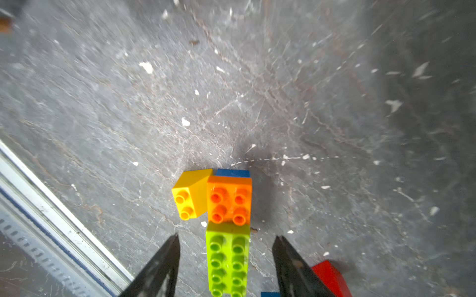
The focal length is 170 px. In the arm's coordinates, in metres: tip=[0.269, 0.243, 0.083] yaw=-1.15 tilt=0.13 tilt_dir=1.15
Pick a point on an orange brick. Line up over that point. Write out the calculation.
Orange brick: at (228, 202)
Going straight down, the gripper lands at: (233, 211)
Error right in the image ≈ -0.004 m
Error up in the image ≈ 0.006 m
Image right, in the arm's axes = (cos(yaw), sin(yaw)) = (cos(-1.15), sin(-1.15)) = (0.408, -0.913)
Image up, in the arm's axes = (-sin(yaw), cos(yaw)) = (0.913, 0.408)
Move = error right × image right + error up × image up = -0.004 × (0.408, -0.913) + 0.006 × (0.913, 0.408) = (0.004, 0.006) m
Target = tip + move = (0.269, 0.243) + (0.004, 0.006) = (0.273, 0.249) m
Length of the move = √(0.004² + 0.006²) = 0.007 m
Lined up before the move (within 0.02 m)? 0.007 < 0.02, so yes
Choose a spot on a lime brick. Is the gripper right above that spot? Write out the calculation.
Lime brick: at (227, 260)
Going straight down, the gripper lands at: (233, 211)
Error right in the image ≈ -0.003 m
Error up in the image ≈ -0.037 m
Image right, in the arm's axes = (cos(yaw), sin(yaw)) = (cos(-1.15), sin(-1.15)) = (0.408, -0.913)
Image up, in the arm's axes = (-sin(yaw), cos(yaw)) = (0.913, 0.408)
Move = error right × image right + error up × image up = -0.003 × (0.408, -0.913) + (-0.037) × (0.913, 0.408) = (-0.035, -0.012) m
Target = tip + move = (0.269, 0.243) + (-0.035, -0.012) = (0.234, 0.231) m
Length of the move = √((-0.035)² + (-0.012)²) = 0.037 m
Lined up (within 0.02 m)? 0.037 ≥ 0.02, so no
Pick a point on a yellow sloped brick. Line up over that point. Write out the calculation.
Yellow sloped brick: at (192, 193)
Going straight down, the gripper lands at: (233, 211)
Error right in the image ≈ -0.038 m
Error up in the image ≈ -0.005 m (measured parallel to the ground, though from here the point appears above the landing spot)
Image right, in the arm's axes = (cos(yaw), sin(yaw)) = (cos(-1.15), sin(-1.15)) = (0.408, -0.913)
Image up, in the arm's axes = (-sin(yaw), cos(yaw)) = (0.913, 0.408)
Move = error right × image right + error up × image up = -0.038 × (0.408, -0.913) + (-0.005) × (0.913, 0.408) = (-0.020, 0.033) m
Target = tip + move = (0.269, 0.243) + (-0.020, 0.033) = (0.249, 0.276) m
Length of the move = √((-0.020)² + 0.033²) = 0.039 m
Lined up before the move (within 0.02 m)? 0.039 ≥ 0.02, so no
